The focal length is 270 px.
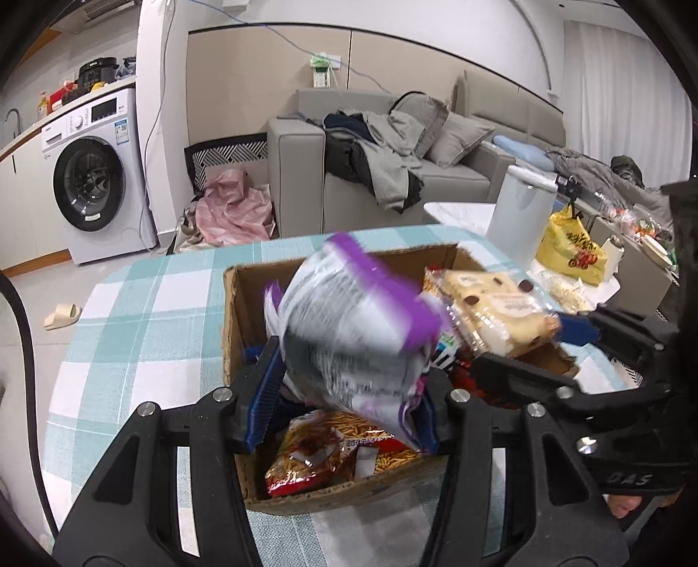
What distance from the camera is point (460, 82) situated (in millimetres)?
2021

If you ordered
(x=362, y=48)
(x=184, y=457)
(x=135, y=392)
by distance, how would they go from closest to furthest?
(x=184, y=457) → (x=135, y=392) → (x=362, y=48)

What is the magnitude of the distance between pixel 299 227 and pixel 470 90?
2.234 metres

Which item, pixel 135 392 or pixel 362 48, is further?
pixel 362 48

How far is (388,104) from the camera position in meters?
1.967

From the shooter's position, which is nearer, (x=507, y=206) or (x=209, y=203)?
(x=507, y=206)

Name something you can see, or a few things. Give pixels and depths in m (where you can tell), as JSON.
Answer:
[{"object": "yellow cake packet", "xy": [489, 310], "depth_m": 0.174}, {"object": "white kettle", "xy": [519, 214], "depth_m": 0.608}, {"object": "purple snack bag", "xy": [349, 332], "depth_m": 0.090}, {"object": "red noodle-snack bag", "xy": [332, 449]}, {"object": "open cardboard box", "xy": [231, 314], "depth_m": 0.183}, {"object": "yellow bag", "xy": [572, 257], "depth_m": 0.647}]

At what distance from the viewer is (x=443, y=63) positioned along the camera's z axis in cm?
191.1

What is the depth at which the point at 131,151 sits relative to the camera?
1.089 m

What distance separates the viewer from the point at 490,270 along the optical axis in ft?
1.534

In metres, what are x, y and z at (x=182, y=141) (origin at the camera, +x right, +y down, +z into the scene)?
(-1.240, -1.021, 1.629)

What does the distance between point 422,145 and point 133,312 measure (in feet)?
6.286

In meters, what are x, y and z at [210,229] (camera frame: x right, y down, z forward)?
(-0.887, -0.296, 1.637)

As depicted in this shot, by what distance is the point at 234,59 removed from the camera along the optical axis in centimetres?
157.4

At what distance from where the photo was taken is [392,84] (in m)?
1.999

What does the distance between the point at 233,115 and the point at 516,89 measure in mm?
3180

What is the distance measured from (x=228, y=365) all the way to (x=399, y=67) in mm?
2691

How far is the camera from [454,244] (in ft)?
0.894
